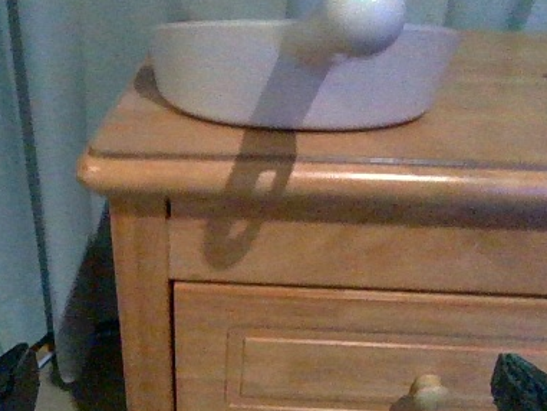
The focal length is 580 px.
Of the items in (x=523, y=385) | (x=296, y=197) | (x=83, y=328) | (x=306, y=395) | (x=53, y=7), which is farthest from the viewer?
(x=83, y=328)

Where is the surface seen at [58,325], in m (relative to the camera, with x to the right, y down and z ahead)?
(-0.301, 0.167, 0.765)

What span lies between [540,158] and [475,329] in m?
0.119

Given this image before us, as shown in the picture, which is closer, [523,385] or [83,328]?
[523,385]

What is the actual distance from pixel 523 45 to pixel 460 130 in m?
0.357

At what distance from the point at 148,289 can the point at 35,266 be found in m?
0.464

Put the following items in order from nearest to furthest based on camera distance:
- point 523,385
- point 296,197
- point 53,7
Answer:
point 523,385 → point 296,197 → point 53,7

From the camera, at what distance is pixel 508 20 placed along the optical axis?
0.707 meters

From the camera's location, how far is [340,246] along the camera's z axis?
13.88 inches

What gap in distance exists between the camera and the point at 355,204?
0.332 metres

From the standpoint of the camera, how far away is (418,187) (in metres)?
0.316

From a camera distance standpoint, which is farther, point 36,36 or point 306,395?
point 36,36

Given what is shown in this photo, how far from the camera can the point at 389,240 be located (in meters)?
0.351

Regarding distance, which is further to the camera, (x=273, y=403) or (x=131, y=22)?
(x=131, y=22)

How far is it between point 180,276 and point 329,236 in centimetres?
9.8

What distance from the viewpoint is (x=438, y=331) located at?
0.387 metres

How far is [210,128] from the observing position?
369 millimetres

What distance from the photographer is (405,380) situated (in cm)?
41.0

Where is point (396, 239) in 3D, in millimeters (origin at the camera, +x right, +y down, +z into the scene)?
(73, 21, 350)

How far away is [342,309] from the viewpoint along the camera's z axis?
1.240 feet

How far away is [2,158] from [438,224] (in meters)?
0.540

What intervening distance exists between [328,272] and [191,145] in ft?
0.378

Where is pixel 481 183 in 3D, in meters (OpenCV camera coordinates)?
(0.110, -0.011, 0.318)
